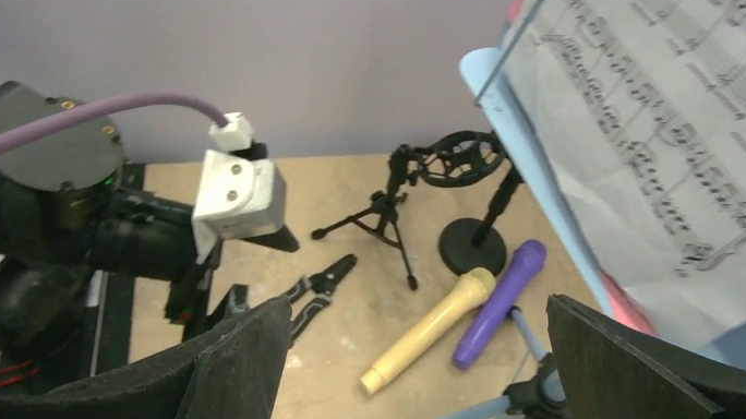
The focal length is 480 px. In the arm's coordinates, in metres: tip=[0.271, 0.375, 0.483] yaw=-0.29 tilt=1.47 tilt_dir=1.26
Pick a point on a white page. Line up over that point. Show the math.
White page: pixel (692, 69)
Spot straight below the gripper: below the image
Error right in the image ≈ 0.087 m
Error up in the image ≈ 0.074 m
Image right, in the arm's axes = (cos(yaw), sin(yaw)) = (cos(-0.29), sin(-0.29)) = (0.958, -0.286)
Image up, in the arm's axes = (-sin(yaw), cos(yaw)) = (0.286, 0.958)
Move = error right × image right + error up × image up = 0.087 × (0.958, -0.286) + 0.074 × (0.286, 0.958) = (0.105, 0.046) m
New position = tip + move = (0.271, 0.375) + (0.105, 0.046) = (0.376, 0.421) m
Length of the move = √(0.105² + 0.046²) = 0.115 m
Lined up to begin with (within 0.02 m)? 0.115 ≥ 0.02, so no
